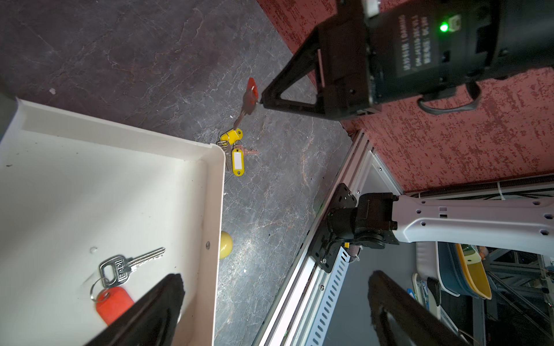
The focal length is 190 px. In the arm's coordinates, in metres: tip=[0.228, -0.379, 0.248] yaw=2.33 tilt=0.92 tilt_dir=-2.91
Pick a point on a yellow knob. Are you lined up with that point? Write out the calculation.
Yellow knob: pixel (226, 246)
Spot straight below the gripper: (198, 255)
Gap right in the picture ~ 0.022 m
Gap up in the picture ~ 0.009 m
Picture right, in the arm's axes = (cos(yaw), sin(yaw)) = (cos(2.33), sin(2.33)) = (-0.688, 0.725)
Picture up, in the arm's axes = (-sin(yaw), cos(yaw)) = (-0.725, -0.688)
Move = gap right * picture right + gap up * picture up = 0.022 * (-0.688, 0.725) + 0.009 * (-0.725, -0.688) = (-0.022, 0.010) m
Goal = tip + move = (0.228, -0.379) + (-0.022, 0.010) = (0.206, -0.369) m
Distance to move = sqrt((-0.022)**2 + 0.010**2) = 0.024 m
Lined up (within 0.02 m)? 0.024 >= 0.02, so no
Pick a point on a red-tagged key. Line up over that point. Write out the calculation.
Red-tagged key: pixel (116, 304)
Spot straight below the gripper: (198, 255)
Gap right in the picture ~ -0.068 m
Gap up in the picture ~ -0.036 m
Picture right, in the arm's axes = (cos(yaw), sin(yaw)) = (cos(2.33), sin(2.33)) = (-0.688, 0.725)
Picture up, in the arm's axes = (-sin(yaw), cos(yaw)) = (-0.725, -0.688)
Move = gap right * picture right + gap up * picture up = -0.068 * (-0.688, 0.725) + (-0.036) * (-0.725, -0.688) = (0.073, -0.025) m
Goal = tip + move = (0.228, -0.379) + (0.073, -0.025) = (0.301, -0.404) m
Distance to move = sqrt(0.073**2 + (-0.025)**2) = 0.077 m
Lined up before the move (within 0.02 m)? 0.077 >= 0.02, so no
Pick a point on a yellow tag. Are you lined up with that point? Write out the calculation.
Yellow tag: pixel (237, 155)
Spot straight below the gripper: (198, 255)
Gap right in the picture ~ 0.070 m
Gap up in the picture ~ 0.153 m
Picture right, in the arm's axes = (cos(yaw), sin(yaw)) = (cos(2.33), sin(2.33)) = (-0.688, 0.725)
Picture up, in the arm's axes = (-sin(yaw), cos(yaw)) = (-0.725, -0.688)
Move = gap right * picture right + gap up * picture up = 0.070 * (-0.688, 0.725) + 0.153 * (-0.725, -0.688) = (-0.159, -0.055) m
Goal = tip + move = (0.228, -0.379) + (-0.159, -0.055) = (0.069, -0.434) m
Distance to move = sqrt((-0.159)**2 + (-0.055)**2) = 0.168 m
Lined up (within 0.02 m)? 0.168 >= 0.02, so no
